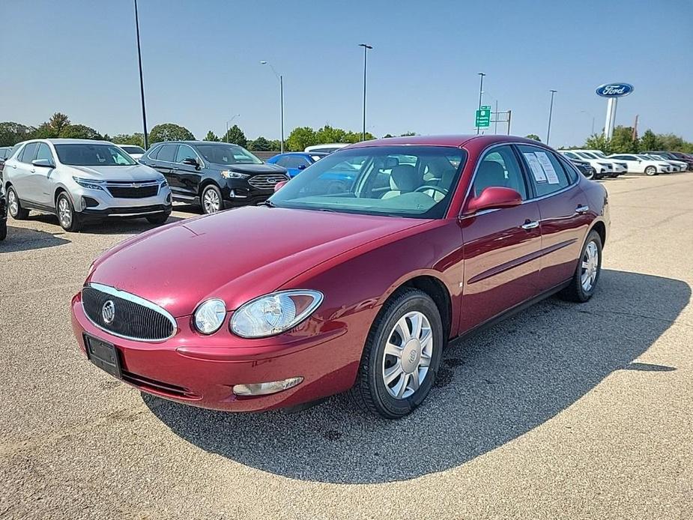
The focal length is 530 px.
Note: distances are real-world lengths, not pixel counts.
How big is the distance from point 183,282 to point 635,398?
267 cm

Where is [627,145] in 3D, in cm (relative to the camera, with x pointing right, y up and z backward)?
(2962, 1205, -5575)

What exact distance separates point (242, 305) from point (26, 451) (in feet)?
4.41

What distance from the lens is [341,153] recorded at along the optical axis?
434cm

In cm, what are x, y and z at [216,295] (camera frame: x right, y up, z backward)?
(-58, -16, -236)

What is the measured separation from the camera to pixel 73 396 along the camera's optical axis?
3.12 metres

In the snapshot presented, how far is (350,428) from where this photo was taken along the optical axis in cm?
279

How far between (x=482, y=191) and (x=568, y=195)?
147 cm

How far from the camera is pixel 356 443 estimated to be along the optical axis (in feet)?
8.71

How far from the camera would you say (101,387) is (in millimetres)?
3242

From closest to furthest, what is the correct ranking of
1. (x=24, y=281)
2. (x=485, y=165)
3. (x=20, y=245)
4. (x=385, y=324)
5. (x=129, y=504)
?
(x=129, y=504) → (x=385, y=324) → (x=485, y=165) → (x=24, y=281) → (x=20, y=245)

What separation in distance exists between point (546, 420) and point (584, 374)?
0.75 m

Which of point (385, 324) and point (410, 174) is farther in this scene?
point (410, 174)

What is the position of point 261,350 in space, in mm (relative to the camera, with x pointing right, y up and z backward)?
(-359, -382, -2240)

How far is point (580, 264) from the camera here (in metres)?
4.79

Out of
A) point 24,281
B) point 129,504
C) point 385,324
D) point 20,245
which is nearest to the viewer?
point 129,504

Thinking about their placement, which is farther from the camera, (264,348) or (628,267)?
(628,267)

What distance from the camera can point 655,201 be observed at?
15.8 metres

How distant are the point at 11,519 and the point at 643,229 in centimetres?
1059

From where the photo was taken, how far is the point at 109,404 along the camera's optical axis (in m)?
3.04

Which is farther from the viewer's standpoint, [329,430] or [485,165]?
[485,165]

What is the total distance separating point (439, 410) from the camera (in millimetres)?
2992

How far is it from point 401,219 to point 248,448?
5.05 feet
